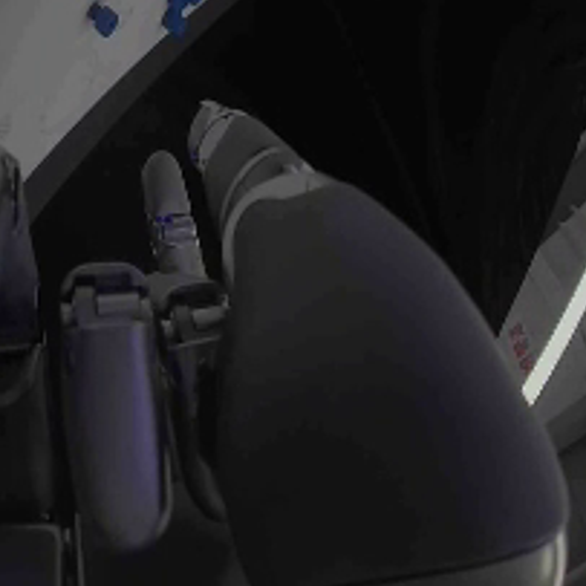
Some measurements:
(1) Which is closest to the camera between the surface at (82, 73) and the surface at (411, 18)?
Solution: the surface at (82, 73)
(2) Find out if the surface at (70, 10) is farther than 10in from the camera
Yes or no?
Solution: no
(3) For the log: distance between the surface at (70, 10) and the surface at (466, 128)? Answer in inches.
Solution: about 34.9in
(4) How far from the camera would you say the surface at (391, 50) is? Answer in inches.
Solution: about 29.8in
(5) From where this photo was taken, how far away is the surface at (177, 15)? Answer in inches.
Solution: about 12.5in
